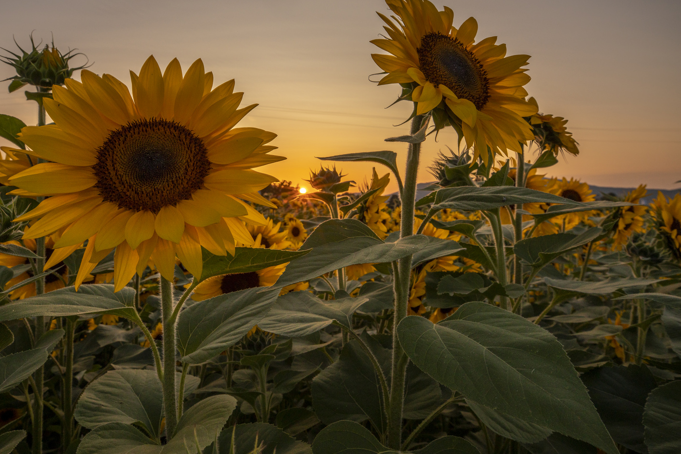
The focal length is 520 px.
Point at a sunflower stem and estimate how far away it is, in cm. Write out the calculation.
Location: (403, 290)
Edge pixels: (391, 446), (414, 102)
Apparent span = √((414 - 391)² + (446 - 102)²) = 345 px
Actual span ≈ 33.6 cm
Depth = focal length · actual span / apparent span = 520 · 33.6 / 345 = 50.6 cm
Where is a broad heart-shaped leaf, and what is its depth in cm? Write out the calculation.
Location: (356, 249)
Edge pixels: (286, 267), (454, 241)
Apparent span = √((454 - 286)² + (267 - 241)²) = 170 px
Actual span ≈ 14.4 cm
Depth = focal length · actual span / apparent span = 520 · 14.4 / 170 = 44.0 cm
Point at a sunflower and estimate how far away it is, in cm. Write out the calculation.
Location: (146, 169)
Edge pixels: (10, 178), (282, 157)
Apparent span = √((282 - 10)² + (178 - 157)²) = 273 px
Actual span ≈ 23.7 cm
Depth = focal length · actual span / apparent span = 520 · 23.7 / 273 = 45.1 cm
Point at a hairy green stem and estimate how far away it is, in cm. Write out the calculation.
Location: (168, 356)
Edge pixels: (165, 280), (170, 437)
Apparent span = √((170 - 165)² + (437 - 280)²) = 157 px
Actual span ≈ 13.4 cm
Depth = focal length · actual span / apparent span = 520 · 13.4 / 157 = 44.4 cm
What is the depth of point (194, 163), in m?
0.476
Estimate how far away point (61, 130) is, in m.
0.450
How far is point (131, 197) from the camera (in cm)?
46.4
